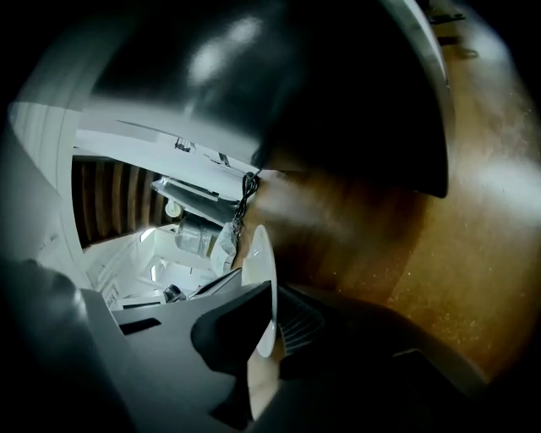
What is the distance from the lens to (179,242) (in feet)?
7.553

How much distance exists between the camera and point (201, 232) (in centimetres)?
235.7

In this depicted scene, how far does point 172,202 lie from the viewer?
3.279ft

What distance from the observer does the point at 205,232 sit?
237.7 centimetres

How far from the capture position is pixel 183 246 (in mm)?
2350

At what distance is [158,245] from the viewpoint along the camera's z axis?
3.752 m
